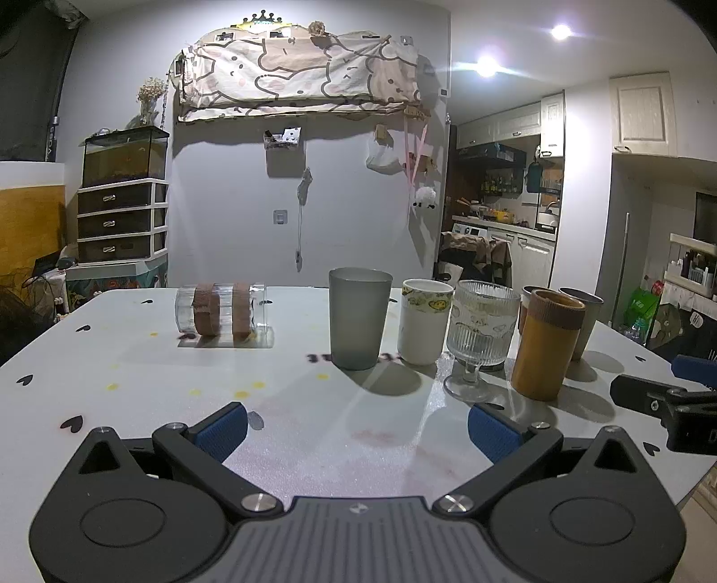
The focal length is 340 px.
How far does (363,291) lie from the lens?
0.365 m

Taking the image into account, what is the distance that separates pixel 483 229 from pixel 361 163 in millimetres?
1991

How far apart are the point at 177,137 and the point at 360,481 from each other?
1367 millimetres

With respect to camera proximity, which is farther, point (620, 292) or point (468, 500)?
point (620, 292)

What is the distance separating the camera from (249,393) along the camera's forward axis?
0.337 metres

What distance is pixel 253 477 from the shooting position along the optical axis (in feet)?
0.748

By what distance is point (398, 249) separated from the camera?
1.369 metres

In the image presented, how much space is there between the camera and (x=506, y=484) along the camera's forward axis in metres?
0.065

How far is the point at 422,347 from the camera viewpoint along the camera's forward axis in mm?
413

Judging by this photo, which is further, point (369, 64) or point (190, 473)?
point (369, 64)

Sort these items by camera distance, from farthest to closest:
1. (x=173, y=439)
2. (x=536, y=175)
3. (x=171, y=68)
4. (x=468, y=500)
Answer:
(x=536, y=175)
(x=171, y=68)
(x=173, y=439)
(x=468, y=500)

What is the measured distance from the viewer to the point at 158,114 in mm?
959

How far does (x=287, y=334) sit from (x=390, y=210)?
97.6 centimetres

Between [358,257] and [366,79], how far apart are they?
29.63 inches

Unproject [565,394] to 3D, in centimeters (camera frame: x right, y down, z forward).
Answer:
(27.0, 8.7, 36.7)

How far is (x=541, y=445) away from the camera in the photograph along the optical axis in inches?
3.11

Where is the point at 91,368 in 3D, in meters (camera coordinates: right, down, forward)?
(-0.344, 0.053, 0.331)

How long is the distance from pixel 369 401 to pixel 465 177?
3661 millimetres

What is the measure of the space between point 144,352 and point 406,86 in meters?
1.281

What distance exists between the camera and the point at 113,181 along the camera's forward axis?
0.873 metres

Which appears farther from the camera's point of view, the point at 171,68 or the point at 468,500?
the point at 171,68

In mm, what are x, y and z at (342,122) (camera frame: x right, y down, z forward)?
(-57, -803, 1134)

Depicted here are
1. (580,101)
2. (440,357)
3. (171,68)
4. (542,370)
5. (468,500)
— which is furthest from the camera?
(580,101)
